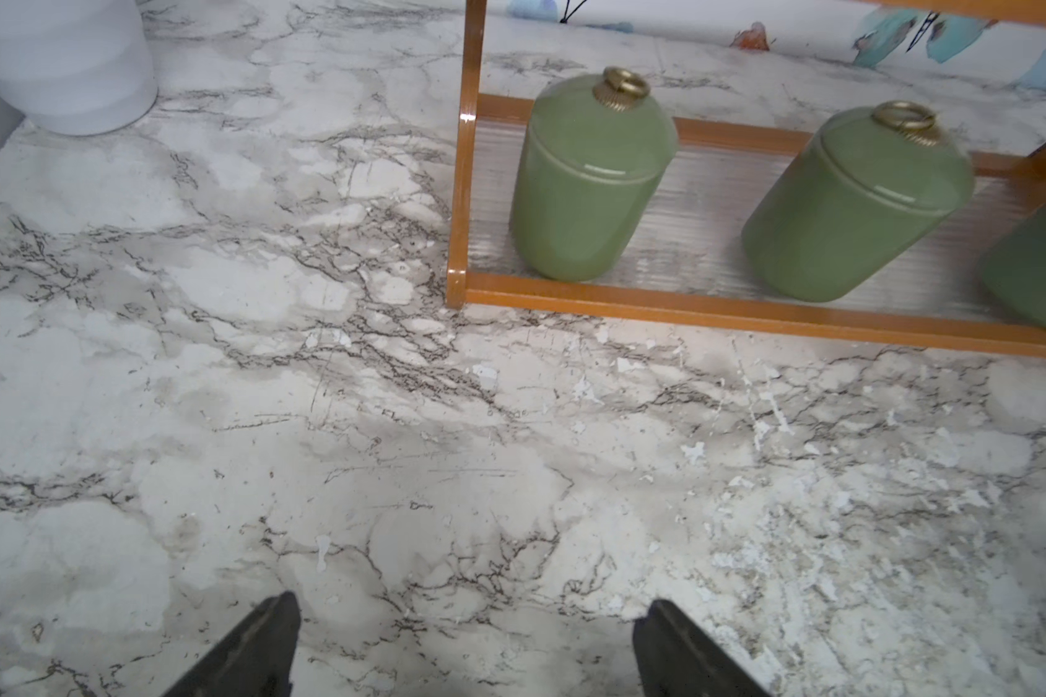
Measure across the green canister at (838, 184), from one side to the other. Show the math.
True size ≈ 7.5 cm
Edge pixels: (806, 143), (895, 257)
Size in pixels = √((895 − 806)² + (257 − 143)²) = 145 px
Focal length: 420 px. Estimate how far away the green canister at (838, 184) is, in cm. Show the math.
Depth = focal length × true size ÷ size in pixels = 420 × 7.5 ÷ 145 = 21.7 cm
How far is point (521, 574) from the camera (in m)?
0.199
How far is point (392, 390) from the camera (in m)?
0.235
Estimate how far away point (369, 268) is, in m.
0.270
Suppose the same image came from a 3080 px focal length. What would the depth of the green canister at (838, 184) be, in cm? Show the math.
Depth = focal length × true size ÷ size in pixels = 3080 × 7.5 ÷ 145 = 159.3 cm
